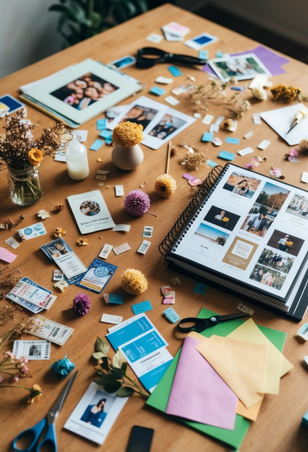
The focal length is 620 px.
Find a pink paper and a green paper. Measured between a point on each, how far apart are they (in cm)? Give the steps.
Pink paper: at (201, 391), depth ≈ 110.7 cm
Green paper: at (169, 375), depth ≈ 112.5 cm
Gap across the image ≈ 6.1 cm
Depth gap = 112.5 - 110.7 = 1.8 cm
Total distance = √(gap across the image² + depth gap²) = √(6.1² + 1.8²) = 6.4 cm
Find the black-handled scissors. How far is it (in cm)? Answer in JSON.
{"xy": [205, 322], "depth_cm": 118.6}
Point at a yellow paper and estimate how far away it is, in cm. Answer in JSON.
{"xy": [272, 354], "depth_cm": 115.5}
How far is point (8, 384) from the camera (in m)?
1.11
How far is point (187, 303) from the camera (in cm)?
122.4
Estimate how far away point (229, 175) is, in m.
1.39
